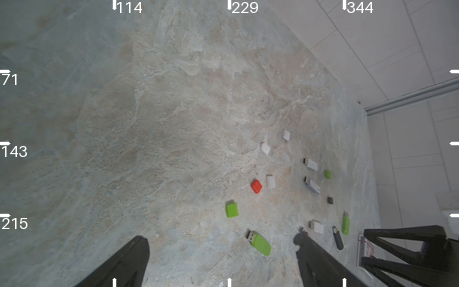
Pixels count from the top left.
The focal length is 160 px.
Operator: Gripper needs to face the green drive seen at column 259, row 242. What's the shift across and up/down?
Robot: right 58 millimetres; down 147 millimetres
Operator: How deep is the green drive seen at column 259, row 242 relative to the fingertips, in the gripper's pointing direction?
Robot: ~102 millimetres
